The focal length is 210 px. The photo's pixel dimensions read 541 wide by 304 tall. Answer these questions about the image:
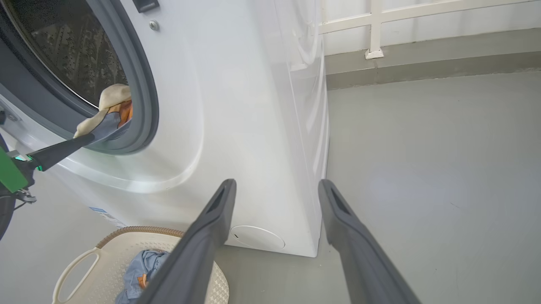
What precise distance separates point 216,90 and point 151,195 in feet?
0.882

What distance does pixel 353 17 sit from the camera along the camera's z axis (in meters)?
0.737

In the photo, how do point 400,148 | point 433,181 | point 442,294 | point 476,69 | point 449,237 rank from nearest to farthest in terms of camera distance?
point 442,294
point 449,237
point 433,181
point 400,148
point 476,69

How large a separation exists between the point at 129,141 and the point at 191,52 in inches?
7.82

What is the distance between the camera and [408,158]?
0.502 meters

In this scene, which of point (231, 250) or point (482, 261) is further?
point (231, 250)

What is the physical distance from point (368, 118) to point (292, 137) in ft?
1.748

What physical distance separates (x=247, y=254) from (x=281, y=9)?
1.396 ft

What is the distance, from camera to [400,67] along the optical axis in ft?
2.346

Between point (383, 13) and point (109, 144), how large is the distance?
88.4 cm

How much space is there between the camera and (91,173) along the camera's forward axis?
14.62 inches

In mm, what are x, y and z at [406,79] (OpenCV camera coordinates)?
(490, -259, 731)

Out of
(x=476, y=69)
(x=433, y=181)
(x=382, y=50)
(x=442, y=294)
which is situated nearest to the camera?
(x=442, y=294)

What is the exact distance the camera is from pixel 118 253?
40.9 cm

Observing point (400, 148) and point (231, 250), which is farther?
point (400, 148)

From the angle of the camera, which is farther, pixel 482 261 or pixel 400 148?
pixel 400 148

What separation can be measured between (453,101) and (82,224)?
1.215 m

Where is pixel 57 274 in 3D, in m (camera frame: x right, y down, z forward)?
(-0.553, 0.321, 0.504)

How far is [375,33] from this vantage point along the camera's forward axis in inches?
29.23

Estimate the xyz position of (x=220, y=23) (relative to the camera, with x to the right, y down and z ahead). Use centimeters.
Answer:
(-3.4, -8.7, 13.9)

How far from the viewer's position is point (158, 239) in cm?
39.6

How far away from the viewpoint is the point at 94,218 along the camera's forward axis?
2.099ft

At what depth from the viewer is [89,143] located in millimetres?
278
